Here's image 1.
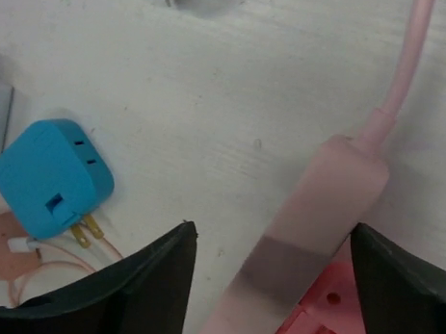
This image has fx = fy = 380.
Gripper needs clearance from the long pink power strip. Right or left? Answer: left
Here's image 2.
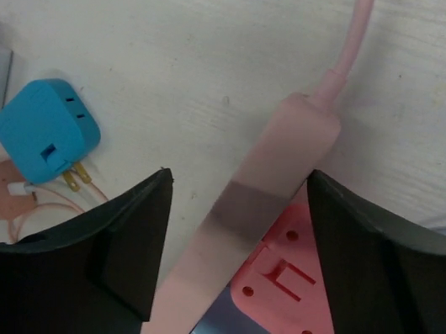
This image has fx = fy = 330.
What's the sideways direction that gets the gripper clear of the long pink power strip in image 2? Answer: left
